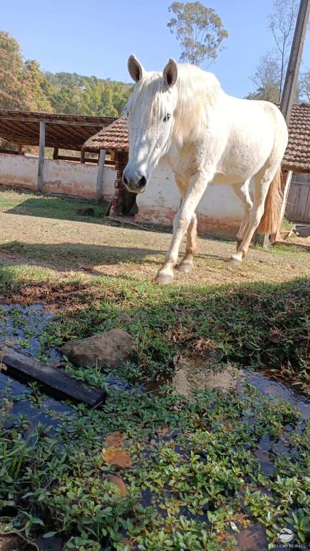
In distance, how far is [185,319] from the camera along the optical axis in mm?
3420

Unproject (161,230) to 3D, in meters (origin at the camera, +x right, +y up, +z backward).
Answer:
(0.18, 1.25, -10.63)

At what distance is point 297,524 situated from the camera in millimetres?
1538

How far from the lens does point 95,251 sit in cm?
595

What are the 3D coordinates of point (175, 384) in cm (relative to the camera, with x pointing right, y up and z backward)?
(14, -76, -265)

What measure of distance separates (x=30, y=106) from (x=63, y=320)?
34725mm

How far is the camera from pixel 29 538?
1.38m

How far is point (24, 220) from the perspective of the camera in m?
8.82

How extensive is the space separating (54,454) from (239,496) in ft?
2.84

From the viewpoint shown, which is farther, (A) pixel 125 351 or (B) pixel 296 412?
(A) pixel 125 351

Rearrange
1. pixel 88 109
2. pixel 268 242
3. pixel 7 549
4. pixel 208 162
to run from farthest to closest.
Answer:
pixel 88 109 → pixel 268 242 → pixel 208 162 → pixel 7 549

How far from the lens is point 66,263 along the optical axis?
5.15 meters

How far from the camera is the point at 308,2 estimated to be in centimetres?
870

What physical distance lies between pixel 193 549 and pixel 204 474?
0.42 meters

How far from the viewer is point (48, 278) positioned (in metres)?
4.29

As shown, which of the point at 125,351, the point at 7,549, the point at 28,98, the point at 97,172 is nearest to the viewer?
the point at 7,549

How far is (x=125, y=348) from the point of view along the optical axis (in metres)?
2.86

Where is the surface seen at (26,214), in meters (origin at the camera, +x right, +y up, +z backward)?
(-3.63, 1.72, -10.67)

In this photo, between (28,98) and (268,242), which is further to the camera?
(28,98)

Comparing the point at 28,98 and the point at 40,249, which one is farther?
the point at 28,98

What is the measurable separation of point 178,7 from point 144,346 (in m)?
37.6

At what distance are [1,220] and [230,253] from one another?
4959 mm

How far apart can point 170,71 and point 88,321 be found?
8.43 ft
